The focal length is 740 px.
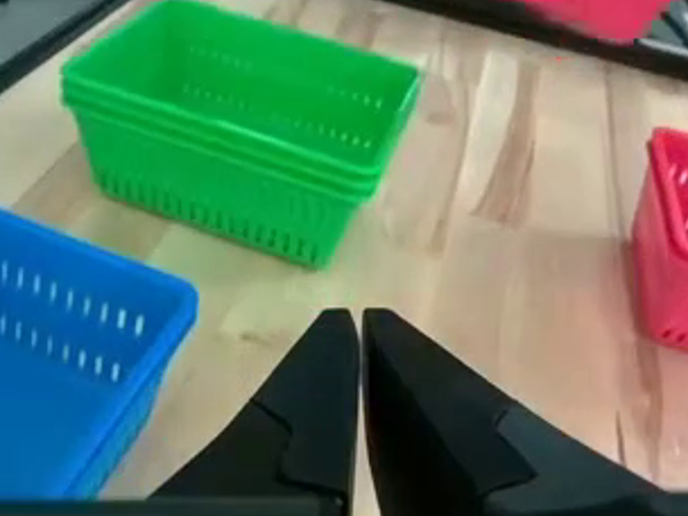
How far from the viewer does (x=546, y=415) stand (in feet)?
1.06

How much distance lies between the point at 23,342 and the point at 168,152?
0.11 m

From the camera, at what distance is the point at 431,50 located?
1.925 ft

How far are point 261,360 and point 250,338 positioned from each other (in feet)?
0.04

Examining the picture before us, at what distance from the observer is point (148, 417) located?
272 millimetres

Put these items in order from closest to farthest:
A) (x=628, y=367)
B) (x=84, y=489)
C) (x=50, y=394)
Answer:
(x=84, y=489) → (x=50, y=394) → (x=628, y=367)

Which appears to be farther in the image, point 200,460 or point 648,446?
point 648,446

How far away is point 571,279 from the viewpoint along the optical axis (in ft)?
1.31

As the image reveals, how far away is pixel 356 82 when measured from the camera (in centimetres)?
40.0

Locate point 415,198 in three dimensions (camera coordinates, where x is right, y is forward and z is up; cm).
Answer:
(4.0, 42.9, 3.5)

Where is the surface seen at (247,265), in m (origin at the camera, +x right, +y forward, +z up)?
(-0.047, 0.357, -0.004)

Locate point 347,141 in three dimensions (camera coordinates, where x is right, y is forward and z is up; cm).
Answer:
(0.1, 41.8, 6.6)

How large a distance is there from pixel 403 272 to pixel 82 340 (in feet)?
0.55

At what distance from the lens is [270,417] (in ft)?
0.24

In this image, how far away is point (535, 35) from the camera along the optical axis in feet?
2.09

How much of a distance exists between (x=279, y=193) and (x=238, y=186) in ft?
0.07

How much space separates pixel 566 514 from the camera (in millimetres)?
45

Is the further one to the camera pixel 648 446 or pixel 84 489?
pixel 648 446

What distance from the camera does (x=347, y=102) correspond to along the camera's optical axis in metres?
0.41

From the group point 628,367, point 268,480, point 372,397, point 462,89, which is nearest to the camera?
point 268,480

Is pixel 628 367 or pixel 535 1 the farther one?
pixel 628 367

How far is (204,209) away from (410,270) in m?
0.11

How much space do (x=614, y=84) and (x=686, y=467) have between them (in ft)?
1.21
